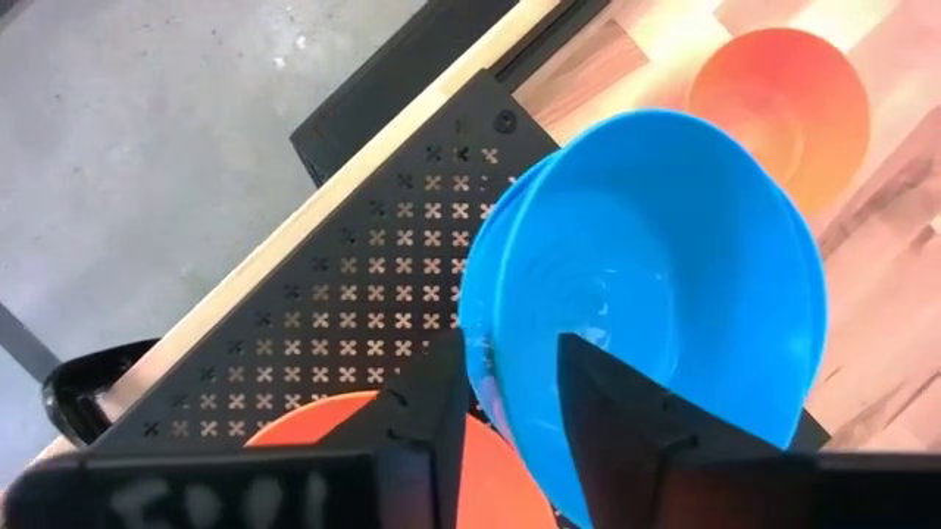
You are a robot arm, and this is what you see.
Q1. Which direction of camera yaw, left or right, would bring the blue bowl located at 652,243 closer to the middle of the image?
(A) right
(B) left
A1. A

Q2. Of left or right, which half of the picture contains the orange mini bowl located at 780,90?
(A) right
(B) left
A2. A

